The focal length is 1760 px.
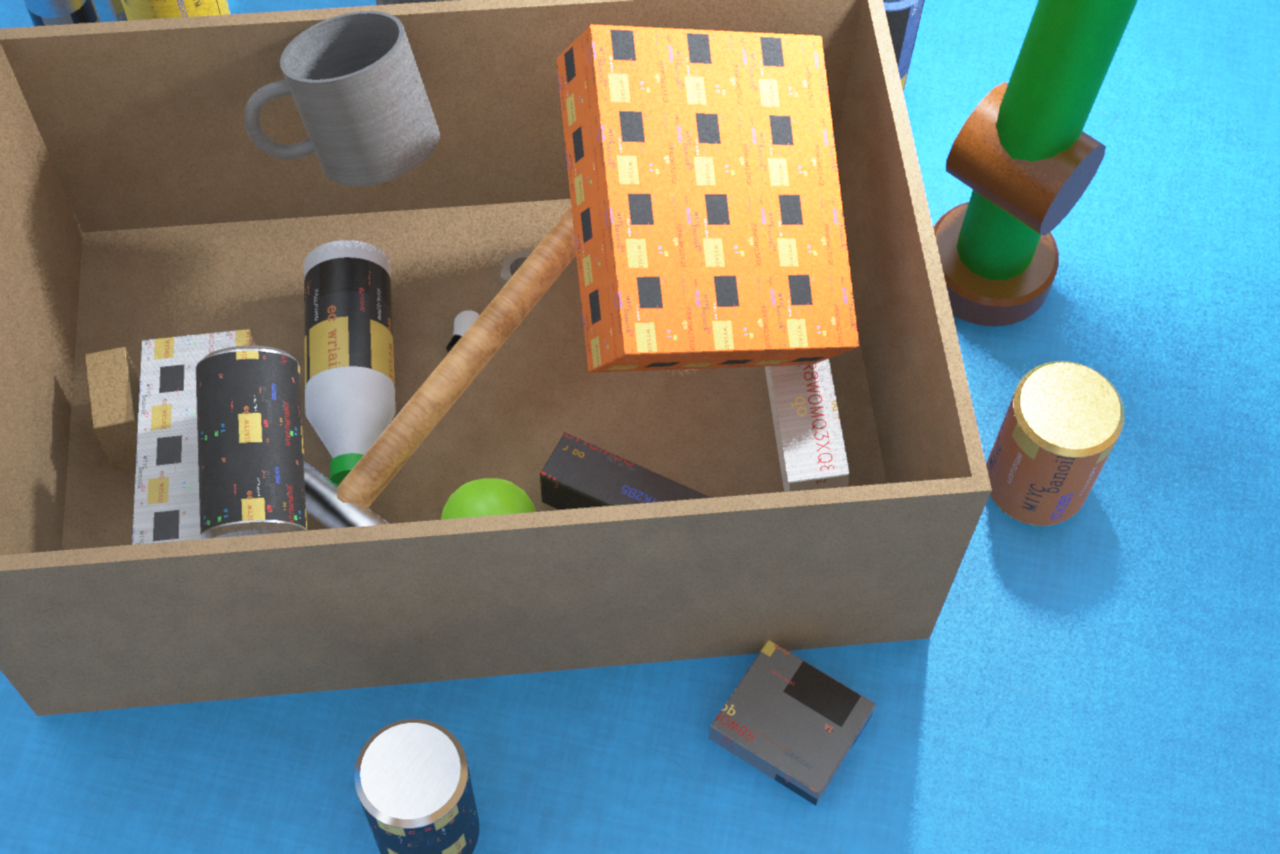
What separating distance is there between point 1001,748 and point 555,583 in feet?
1.083

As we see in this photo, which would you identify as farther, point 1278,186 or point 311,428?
point 1278,186

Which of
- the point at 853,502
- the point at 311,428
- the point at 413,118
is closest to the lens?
the point at 853,502

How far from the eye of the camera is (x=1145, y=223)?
4.528 feet

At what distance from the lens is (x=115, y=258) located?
52.82 inches

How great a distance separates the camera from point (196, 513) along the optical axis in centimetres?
115.5

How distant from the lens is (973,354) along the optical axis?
1.317 m

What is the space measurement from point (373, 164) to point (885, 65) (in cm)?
34.5

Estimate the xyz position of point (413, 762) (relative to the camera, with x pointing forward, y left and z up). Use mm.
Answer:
(1027, 132, -196)

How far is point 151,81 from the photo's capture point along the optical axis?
1.214 m

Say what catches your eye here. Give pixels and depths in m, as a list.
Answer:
- box (704, 199): 1.105 m
- hammer (440, 388): 1.201 m

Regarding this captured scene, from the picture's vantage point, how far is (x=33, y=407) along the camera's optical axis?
1178 mm

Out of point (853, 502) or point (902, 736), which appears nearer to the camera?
point (853, 502)

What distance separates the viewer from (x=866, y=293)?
1.279m

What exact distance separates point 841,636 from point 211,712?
42.3cm

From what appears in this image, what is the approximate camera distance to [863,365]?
4.288ft

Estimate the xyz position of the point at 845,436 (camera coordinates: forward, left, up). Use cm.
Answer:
(127.7, -14.9, -0.7)

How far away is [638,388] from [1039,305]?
31.1cm
